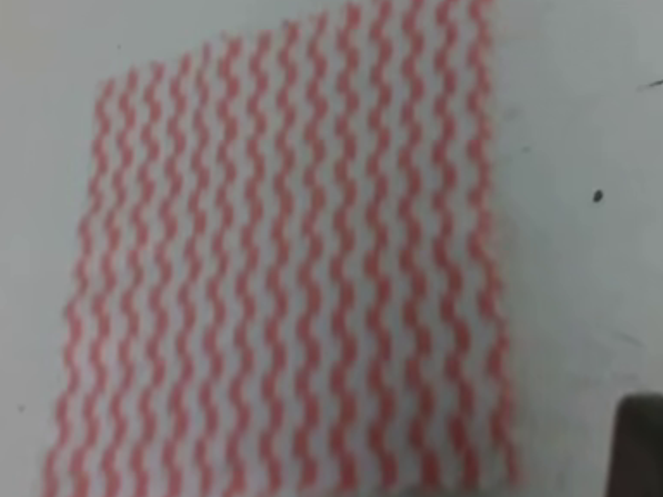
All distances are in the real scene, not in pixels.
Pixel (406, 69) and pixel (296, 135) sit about 51 millimeters from each other.
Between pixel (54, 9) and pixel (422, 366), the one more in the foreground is pixel (422, 366).
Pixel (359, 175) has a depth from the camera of 404 millimeters.
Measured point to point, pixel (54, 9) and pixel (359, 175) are 216 millimeters apart.
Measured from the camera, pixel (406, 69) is 413 millimeters away.
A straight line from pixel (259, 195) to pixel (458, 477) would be 142 millimeters long.
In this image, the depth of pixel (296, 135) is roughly 426 millimeters.
